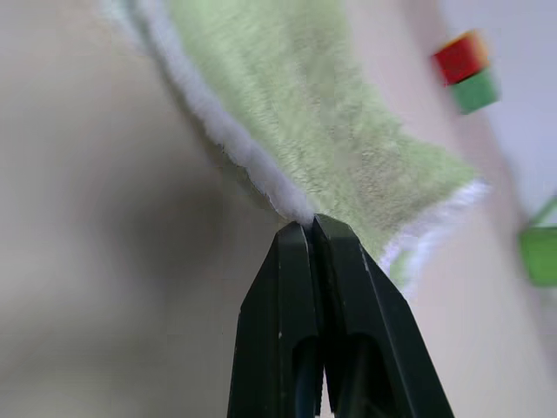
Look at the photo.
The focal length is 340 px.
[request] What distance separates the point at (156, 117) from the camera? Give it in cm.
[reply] 10.4 centimeters
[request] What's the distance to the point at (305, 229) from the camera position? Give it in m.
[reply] 0.087 meters
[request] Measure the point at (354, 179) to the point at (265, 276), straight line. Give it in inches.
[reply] 3.6 inches
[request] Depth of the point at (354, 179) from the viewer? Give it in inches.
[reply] 5.8 inches
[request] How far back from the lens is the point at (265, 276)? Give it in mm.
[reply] 69 millimeters
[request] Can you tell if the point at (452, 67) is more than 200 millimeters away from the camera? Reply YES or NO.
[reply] YES
